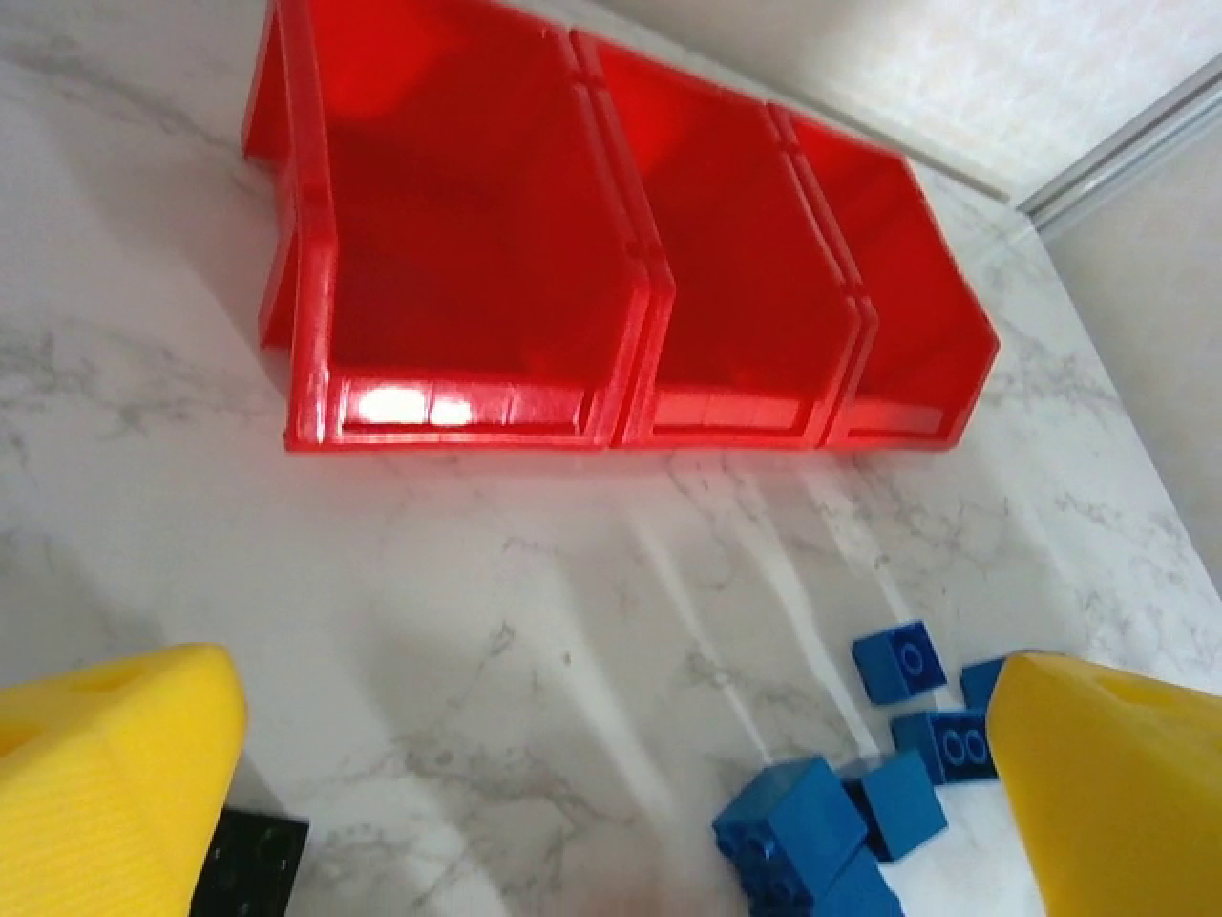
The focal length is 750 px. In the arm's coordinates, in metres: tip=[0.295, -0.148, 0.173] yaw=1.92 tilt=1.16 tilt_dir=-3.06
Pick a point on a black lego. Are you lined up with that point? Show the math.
Black lego: at (252, 864)
Where the gripper would land if it went straight down: (319, 812)
Gap right in the picture ~ -0.018 m
Gap up in the picture ~ -0.015 m
Picture right, in the arm's axes = (cos(yaw), sin(yaw)) = (cos(1.92), sin(1.92)) = (-0.342, 0.940)
Picture up, in the arm's axes = (-sin(yaw), cos(yaw)) = (-0.940, -0.342)
Move = gap right * picture right + gap up * picture up = -0.018 * (-0.342, 0.940) + (-0.015) * (-0.940, -0.342) = (0.020, -0.012) m
Goal = tip + move = (0.295, -0.148) + (0.020, -0.012) = (0.315, -0.160) m
Distance to move = sqrt(0.020**2 + (-0.012)**2) = 0.023 m
Lined up (within 0.02 m)? 0.023 >= 0.02, so no
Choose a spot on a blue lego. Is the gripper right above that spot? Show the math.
Blue lego: at (978, 682)
Where the gripper would land if it went straight down: (319, 812)
Gap right in the picture ~ 0.308 m
Gap up in the picture ~ 0.082 m
Picture right, in the arm's axes = (cos(yaw), sin(yaw)) = (cos(1.92), sin(1.92)) = (-0.342, 0.940)
Picture up, in the arm's axes = (-sin(yaw), cos(yaw)) = (-0.940, -0.342)
Move = gap right * picture right + gap up * picture up = 0.308 * (-0.342, 0.940) + 0.082 * (-0.940, -0.342) = (-0.182, 0.261) m
Goal = tip + move = (0.295, -0.148) + (-0.182, 0.261) = (0.113, 0.113) m
Distance to move = sqrt((-0.182)**2 + 0.261**2) = 0.318 m
Lined up (within 0.02 m)? 0.318 >= 0.02, so no
